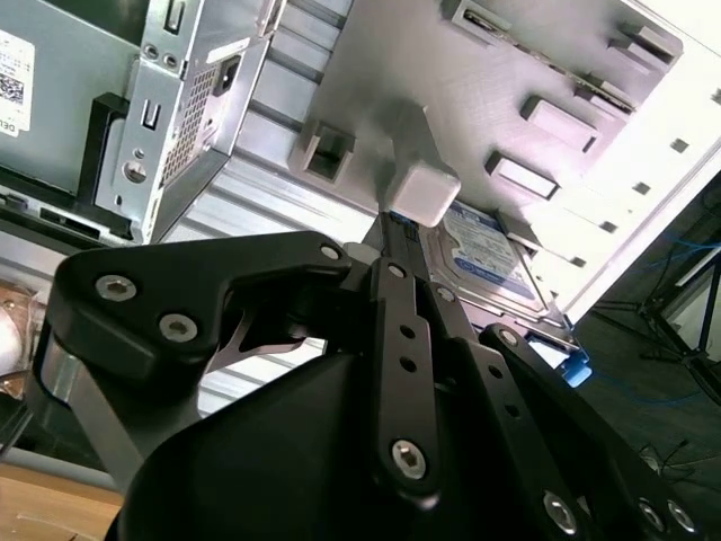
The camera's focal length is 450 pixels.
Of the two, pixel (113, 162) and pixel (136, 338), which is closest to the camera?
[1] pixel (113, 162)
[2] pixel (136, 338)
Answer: 2
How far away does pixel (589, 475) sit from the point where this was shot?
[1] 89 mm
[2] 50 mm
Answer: 1
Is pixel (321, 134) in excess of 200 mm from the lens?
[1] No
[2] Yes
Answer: 2
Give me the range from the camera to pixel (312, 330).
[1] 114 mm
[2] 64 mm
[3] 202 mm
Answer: 1
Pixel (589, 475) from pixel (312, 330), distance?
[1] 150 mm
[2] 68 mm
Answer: 2
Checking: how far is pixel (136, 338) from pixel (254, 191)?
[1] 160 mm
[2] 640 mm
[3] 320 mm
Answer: 3
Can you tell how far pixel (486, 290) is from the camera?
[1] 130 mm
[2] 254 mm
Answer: 2
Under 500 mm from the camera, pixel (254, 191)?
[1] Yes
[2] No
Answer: 1
